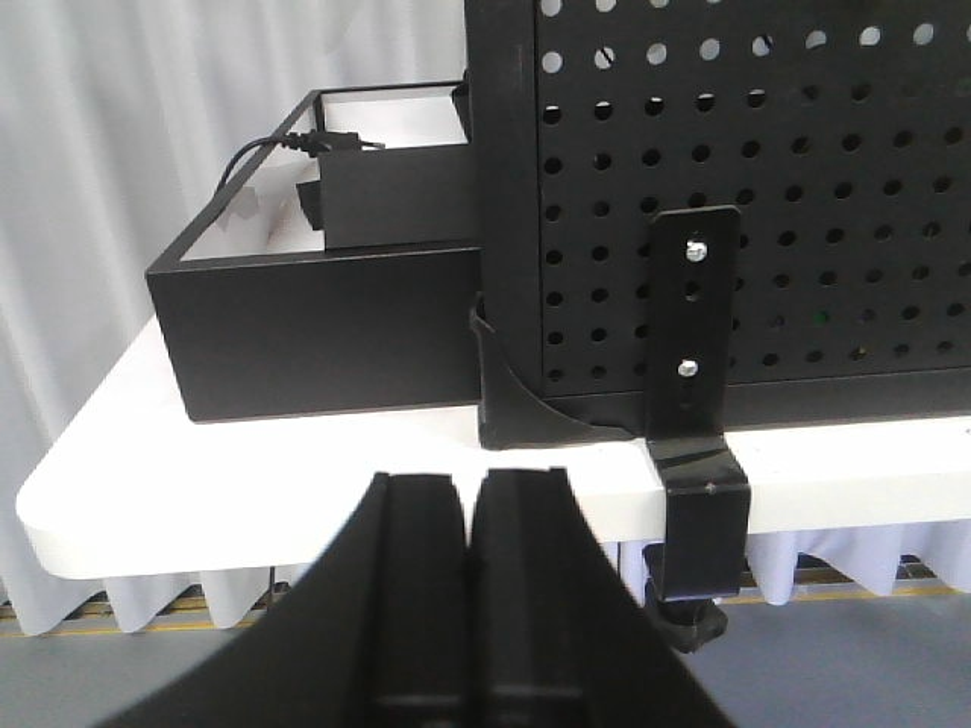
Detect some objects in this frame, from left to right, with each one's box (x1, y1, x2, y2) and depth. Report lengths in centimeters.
- white curtain: [0, 0, 464, 634]; 94.6 cm
- black box: [146, 85, 479, 422]; 30.5 cm
- black perforated metal panel: [536, 0, 971, 397]; 23.9 cm
- black clamp bracket: [645, 208, 751, 652]; 25.5 cm

